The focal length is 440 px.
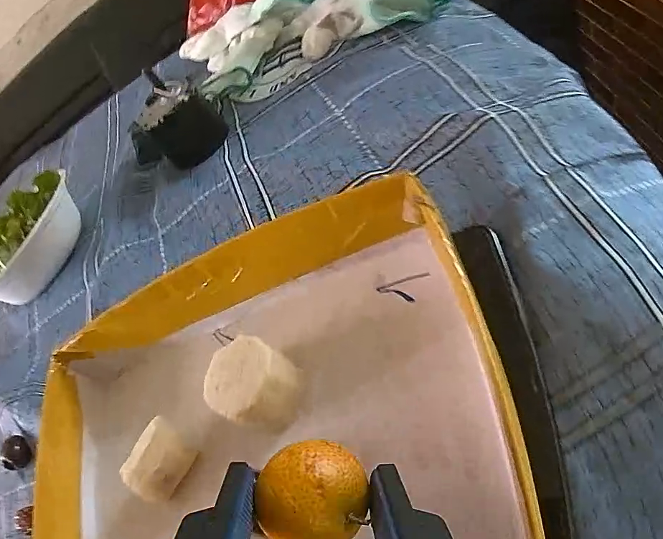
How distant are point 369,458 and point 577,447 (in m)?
0.082

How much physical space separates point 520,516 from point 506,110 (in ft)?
0.672

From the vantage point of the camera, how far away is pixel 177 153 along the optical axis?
0.339 m

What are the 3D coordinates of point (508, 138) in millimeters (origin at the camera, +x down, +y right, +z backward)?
(-72, 92, -214)

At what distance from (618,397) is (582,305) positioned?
4.0 centimetres

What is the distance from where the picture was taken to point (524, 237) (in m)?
0.186

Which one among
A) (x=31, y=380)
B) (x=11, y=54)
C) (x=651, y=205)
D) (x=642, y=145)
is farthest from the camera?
(x=11, y=54)

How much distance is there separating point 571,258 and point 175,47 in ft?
4.505

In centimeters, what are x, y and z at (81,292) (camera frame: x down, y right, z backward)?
(1.1, -20.3, -32.0)

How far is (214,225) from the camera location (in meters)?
0.288

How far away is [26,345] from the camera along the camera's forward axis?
0.323 metres

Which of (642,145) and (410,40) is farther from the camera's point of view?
(642,145)

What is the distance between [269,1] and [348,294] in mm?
309

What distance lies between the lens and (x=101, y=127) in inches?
19.98

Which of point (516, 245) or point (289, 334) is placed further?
point (289, 334)

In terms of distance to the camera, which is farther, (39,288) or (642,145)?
(642,145)

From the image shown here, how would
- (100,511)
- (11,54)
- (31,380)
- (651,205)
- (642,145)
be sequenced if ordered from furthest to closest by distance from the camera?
(11,54), (642,145), (31,380), (100,511), (651,205)

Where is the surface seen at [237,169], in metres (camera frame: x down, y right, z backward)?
(-0.073, -0.066, -0.309)

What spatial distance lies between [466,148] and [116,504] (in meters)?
0.272

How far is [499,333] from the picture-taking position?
17.1cm

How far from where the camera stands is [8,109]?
124.2cm

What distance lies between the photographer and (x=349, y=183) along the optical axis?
0.253 meters

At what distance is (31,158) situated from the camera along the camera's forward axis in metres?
0.612
